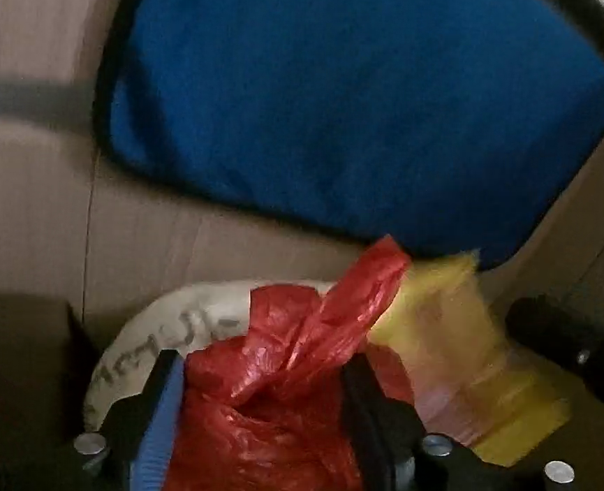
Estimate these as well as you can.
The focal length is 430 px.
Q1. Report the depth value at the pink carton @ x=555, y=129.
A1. No pink carton visible.

